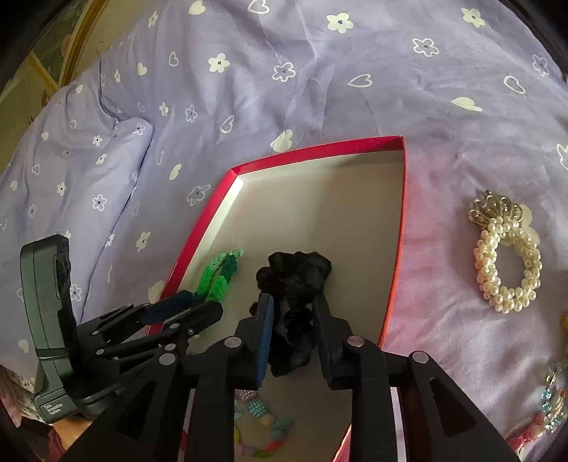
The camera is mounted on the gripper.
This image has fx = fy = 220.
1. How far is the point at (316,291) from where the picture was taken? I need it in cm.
About 13.2 centimetres.
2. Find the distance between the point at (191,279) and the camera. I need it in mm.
About 227 millimetres.
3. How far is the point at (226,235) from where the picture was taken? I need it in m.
About 0.238 metres.
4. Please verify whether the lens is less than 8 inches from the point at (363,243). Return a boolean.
True
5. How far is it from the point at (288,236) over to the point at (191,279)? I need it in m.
About 0.125 metres.
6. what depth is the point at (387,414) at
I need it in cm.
About 4.3 centimetres.
